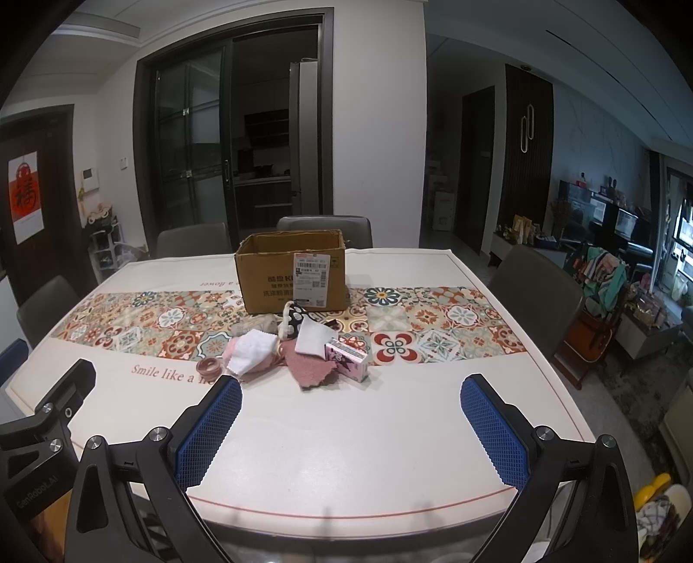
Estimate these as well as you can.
From the lens, the open cardboard box seen at x=290, y=276 is about 550 millimetres away.
The camera sees point x=476, y=462 at a depth of 286 millimetres.
Of point x=563, y=206 and the pink fluffy cloth seen at x=312, y=371, the camera is closer to the pink fluffy cloth seen at x=312, y=371.
The 3D distance between the pink printed packet seen at x=348, y=357 and point x=476, y=462 comes to 252 millimetres.
The pink printed packet seen at x=348, y=357 sits 408 millimetres from the camera.
The distance of the pink fluffy cloth seen at x=312, y=371 from the open cardboard box seen at x=290, y=276 is about 217 millimetres.
A string stretched from point x=416, y=379 to point x=169, y=276 would measure 855 millimetres.
